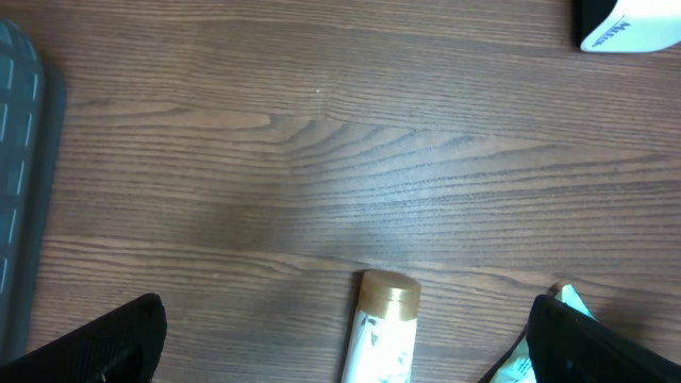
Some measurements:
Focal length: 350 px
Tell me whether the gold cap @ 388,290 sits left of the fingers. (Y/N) N.
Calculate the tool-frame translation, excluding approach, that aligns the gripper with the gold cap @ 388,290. Right by 4 centimeters; down by 11 centimeters.
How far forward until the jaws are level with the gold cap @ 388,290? 13 centimeters.
